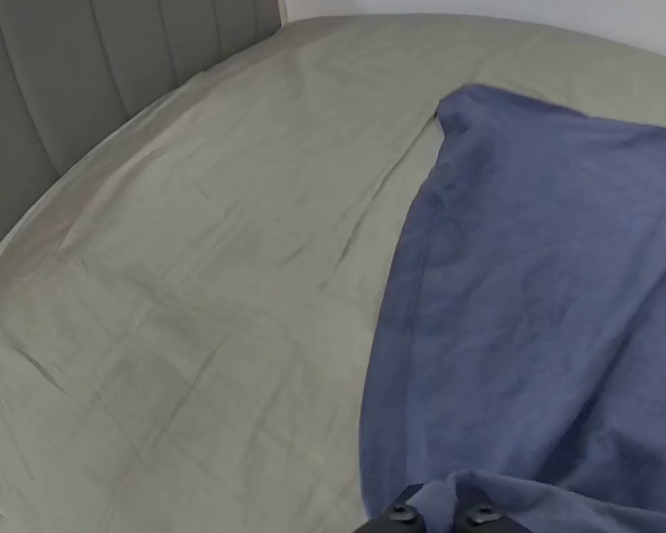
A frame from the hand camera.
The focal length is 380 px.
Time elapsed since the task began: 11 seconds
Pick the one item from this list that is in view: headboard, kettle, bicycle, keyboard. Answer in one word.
Headboard
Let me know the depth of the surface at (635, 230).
around 21.9 cm
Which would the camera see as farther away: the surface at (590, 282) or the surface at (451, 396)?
the surface at (590, 282)
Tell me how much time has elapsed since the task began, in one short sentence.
11 seconds have elapsed since the task began.
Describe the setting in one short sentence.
It looks like a bed with a pale green sheet and a grey padded headboard.
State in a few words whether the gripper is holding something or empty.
Holding some fabric
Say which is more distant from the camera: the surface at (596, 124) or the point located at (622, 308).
the surface at (596, 124)
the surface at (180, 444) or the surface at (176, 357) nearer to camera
the surface at (180, 444)
